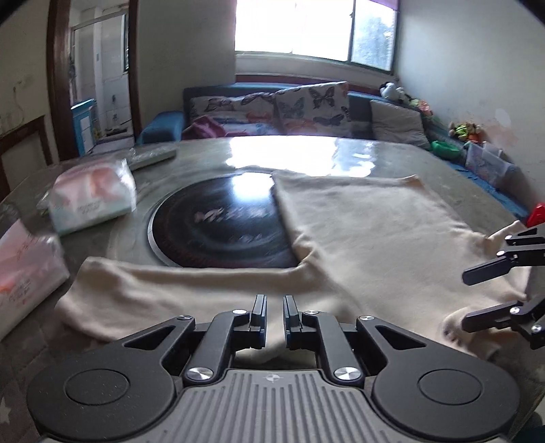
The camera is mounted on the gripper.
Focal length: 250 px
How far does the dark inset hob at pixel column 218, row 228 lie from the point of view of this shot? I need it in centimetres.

28.2 cm

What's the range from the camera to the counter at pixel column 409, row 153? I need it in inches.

23.7 in

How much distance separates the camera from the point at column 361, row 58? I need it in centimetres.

234.5 cm

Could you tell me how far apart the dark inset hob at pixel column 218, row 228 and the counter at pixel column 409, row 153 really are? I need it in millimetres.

584 mm

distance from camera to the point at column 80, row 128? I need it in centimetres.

207.1 cm

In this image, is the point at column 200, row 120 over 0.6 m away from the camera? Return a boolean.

true

